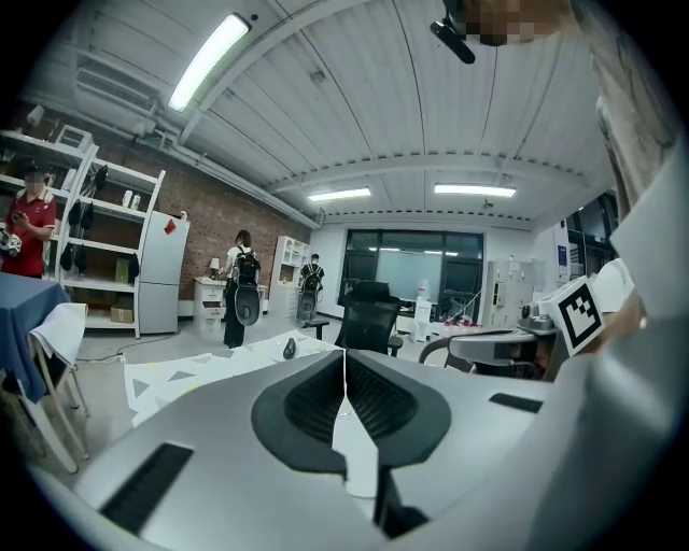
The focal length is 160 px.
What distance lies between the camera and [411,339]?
10.271 feet

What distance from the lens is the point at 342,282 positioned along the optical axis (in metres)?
4.44

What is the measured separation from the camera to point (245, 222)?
2.97 metres

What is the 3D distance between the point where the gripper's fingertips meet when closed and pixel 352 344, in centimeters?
132.4

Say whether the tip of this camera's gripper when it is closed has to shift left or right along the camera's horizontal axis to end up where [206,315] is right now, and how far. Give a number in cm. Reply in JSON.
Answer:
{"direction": "left", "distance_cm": 199.6}

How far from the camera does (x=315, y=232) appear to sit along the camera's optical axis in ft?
15.84

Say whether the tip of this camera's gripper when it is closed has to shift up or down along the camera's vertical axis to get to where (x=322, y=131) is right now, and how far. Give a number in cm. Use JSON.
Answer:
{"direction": "up", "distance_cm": 188.0}

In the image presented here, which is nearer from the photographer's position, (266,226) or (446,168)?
(446,168)

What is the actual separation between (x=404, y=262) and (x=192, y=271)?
4471 mm

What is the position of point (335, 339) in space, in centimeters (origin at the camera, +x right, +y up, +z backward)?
(-13.3, -119.3, -274.7)

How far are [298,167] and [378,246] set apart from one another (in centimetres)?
272.5

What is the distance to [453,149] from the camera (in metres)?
1.59

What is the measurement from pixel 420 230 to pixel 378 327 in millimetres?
3491

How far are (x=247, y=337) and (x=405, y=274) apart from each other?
3623 mm

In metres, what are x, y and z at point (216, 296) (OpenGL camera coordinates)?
(-1.924, -0.374, -2.117)

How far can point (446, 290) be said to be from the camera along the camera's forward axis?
3530mm

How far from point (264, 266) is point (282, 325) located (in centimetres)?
141.4

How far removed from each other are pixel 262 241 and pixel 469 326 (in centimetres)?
494.1

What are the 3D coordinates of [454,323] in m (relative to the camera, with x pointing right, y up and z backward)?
(2.431, -1.118, -3.048)

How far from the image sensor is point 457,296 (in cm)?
341.4

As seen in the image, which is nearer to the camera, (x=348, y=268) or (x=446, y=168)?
(x=446, y=168)

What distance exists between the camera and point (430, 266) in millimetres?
3729

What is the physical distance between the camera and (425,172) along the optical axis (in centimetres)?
221.9

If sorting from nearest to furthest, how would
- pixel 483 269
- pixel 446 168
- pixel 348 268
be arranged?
pixel 446 168 → pixel 483 269 → pixel 348 268

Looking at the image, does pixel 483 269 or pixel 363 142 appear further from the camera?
pixel 483 269

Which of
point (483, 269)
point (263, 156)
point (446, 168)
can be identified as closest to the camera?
point (446, 168)

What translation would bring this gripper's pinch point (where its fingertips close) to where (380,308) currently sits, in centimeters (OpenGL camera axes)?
(30.7, -25.1, -121.5)
